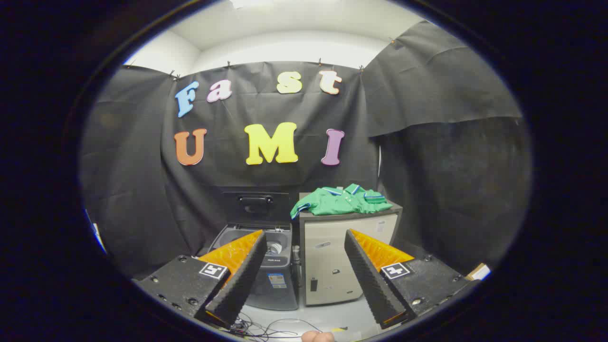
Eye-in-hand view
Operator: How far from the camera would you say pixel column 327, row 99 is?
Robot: 1080 millimetres
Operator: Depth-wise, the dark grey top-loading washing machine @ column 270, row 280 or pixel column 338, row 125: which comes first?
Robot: the dark grey top-loading washing machine @ column 270, row 280
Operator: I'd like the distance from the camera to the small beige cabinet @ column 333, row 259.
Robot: 572 millimetres
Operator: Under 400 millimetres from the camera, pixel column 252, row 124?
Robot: nope
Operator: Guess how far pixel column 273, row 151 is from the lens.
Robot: 1074 millimetres
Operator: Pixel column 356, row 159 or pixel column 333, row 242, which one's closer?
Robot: pixel column 333, row 242
